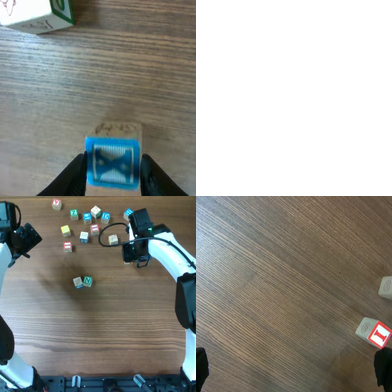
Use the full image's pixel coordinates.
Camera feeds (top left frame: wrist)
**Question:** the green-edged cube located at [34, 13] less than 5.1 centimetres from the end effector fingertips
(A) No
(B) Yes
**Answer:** A

